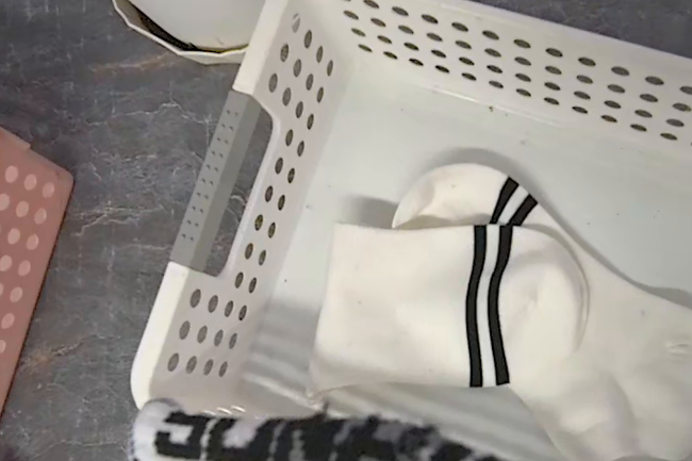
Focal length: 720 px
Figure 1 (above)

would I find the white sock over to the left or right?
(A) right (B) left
(A)
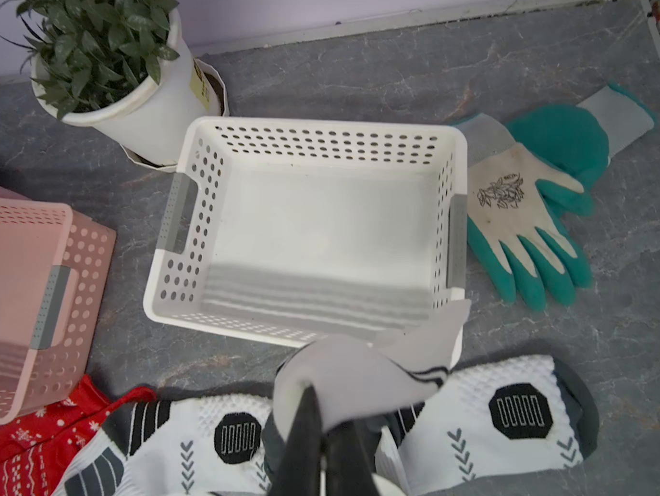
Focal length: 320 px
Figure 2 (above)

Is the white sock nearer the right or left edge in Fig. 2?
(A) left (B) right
(B)
